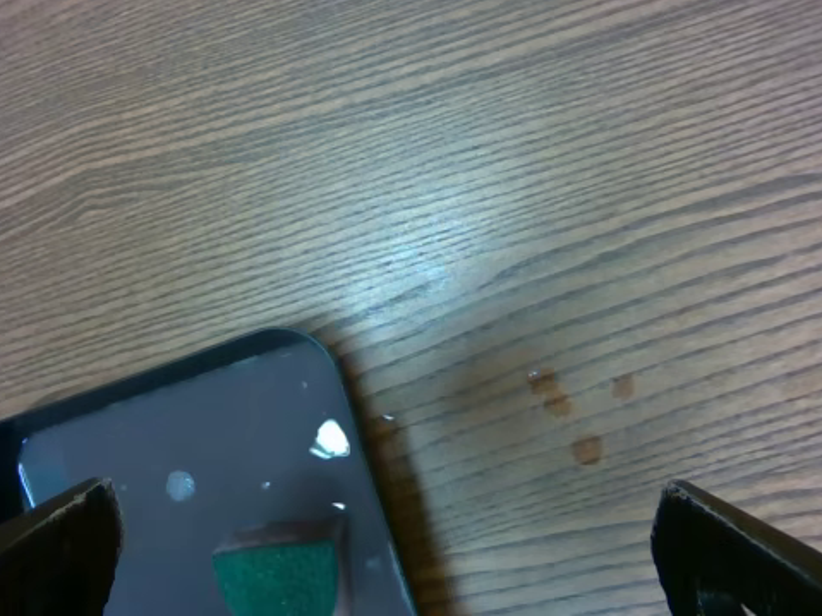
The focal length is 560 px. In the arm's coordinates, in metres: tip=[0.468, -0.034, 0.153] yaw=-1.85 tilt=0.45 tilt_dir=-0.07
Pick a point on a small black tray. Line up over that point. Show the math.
Small black tray: pixel (184, 462)
Where the gripper would land: (420, 385)
Gap right in the picture ≈ -0.110 m
Gap up in the picture ≈ -0.038 m
Picture right, in the arm's axes = (cos(yaw), sin(yaw)) = (cos(-1.85), sin(-1.85)) = (-0.276, -0.961)
Picture up, in the arm's axes = (-sin(yaw), cos(yaw)) = (0.961, -0.276)
Move = gap right × picture right + gap up × picture up = -0.110 × (-0.276, -0.961) + (-0.038) × (0.961, -0.276) = (-0.006, 0.116) m
New position = tip + move = (0.468, -0.034) + (-0.006, 0.116) = (0.462, 0.082) m
Length of the move = √((-0.006)² + 0.116²) = 0.116 m
Lined up before moving (within 0.02 m)? 0.116 ≥ 0.02, so no
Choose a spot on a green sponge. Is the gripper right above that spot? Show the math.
Green sponge: pixel (277, 567)
Where the gripper would land: (420, 385)
Gap right in the picture ≈ -0.057 m
Gap up in the picture ≈ -0.073 m
Picture right, in the arm's axes = (cos(yaw), sin(yaw)) = (cos(-1.85), sin(-1.85)) = (-0.276, -0.961)
Picture up, in the arm's axes = (-sin(yaw), cos(yaw)) = (0.961, -0.276)
Move = gap right × picture right + gap up × picture up = -0.057 × (-0.276, -0.961) + (-0.073) × (0.961, -0.276) = (-0.054, 0.075) m
New position = tip + move = (0.468, -0.034) + (-0.054, 0.075) = (0.414, 0.041) m
Length of the move = √((-0.054)² + 0.075²) = 0.092 m
Lined up (within 0.02 m)? 0.092 ≥ 0.02, so no
